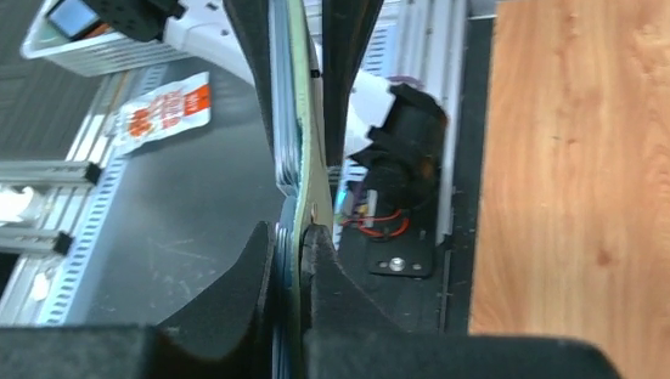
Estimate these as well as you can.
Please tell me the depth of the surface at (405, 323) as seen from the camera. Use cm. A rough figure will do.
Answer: Approximately 52 centimetres.
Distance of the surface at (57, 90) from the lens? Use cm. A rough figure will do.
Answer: Approximately 228 centimetres.
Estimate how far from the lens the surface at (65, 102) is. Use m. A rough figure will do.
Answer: Approximately 2.21 metres.
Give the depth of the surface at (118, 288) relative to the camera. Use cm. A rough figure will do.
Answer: Approximately 65 centimetres.
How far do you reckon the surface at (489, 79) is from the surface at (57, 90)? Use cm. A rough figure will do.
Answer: Approximately 220 centimetres.
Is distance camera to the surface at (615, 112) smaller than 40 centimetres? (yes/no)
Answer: No.
